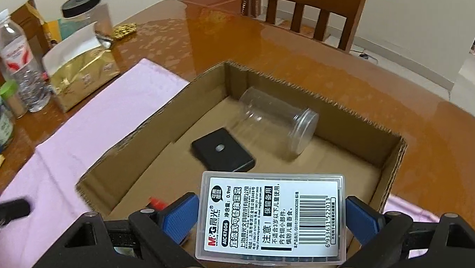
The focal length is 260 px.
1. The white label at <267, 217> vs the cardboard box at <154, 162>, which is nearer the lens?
white label
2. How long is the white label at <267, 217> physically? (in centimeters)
7.0
